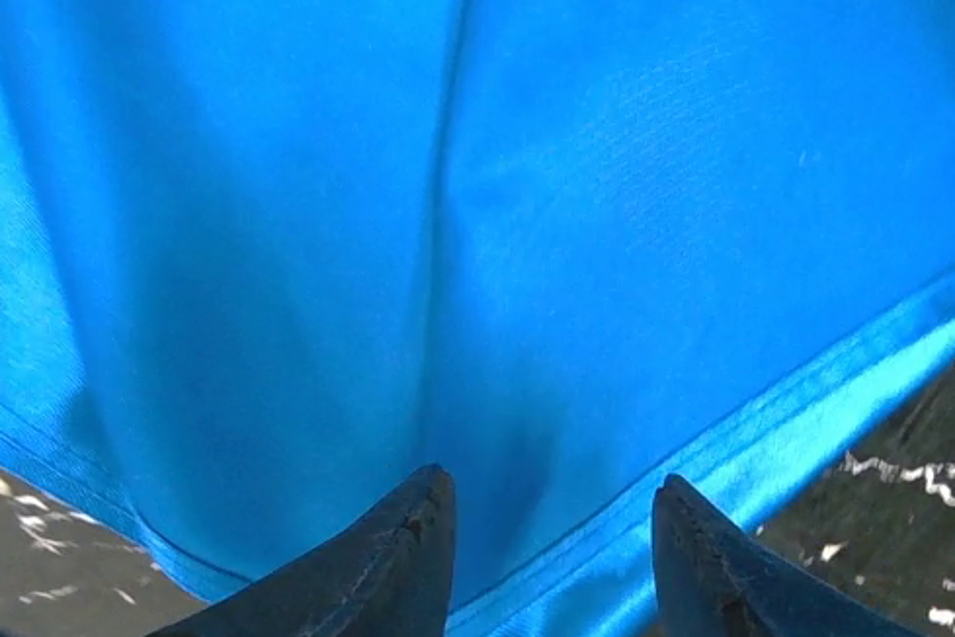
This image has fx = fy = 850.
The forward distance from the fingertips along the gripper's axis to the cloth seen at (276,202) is 2 in.
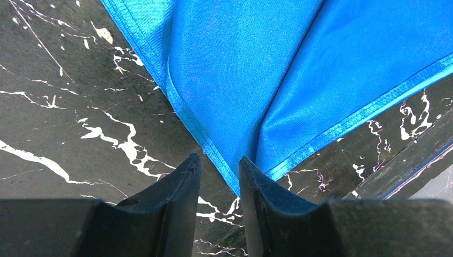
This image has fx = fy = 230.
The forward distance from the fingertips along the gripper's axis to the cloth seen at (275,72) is 2 in.
